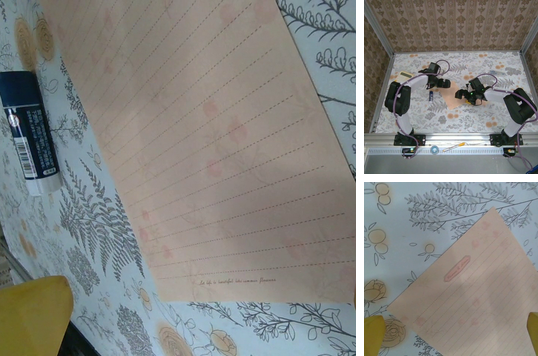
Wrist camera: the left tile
[request] How far is the dark glue stick located at x=28, y=134 from the end of the gripper fingers?
A: 9.8 cm
B: 20.5 cm
[reply] B: 20.5 cm
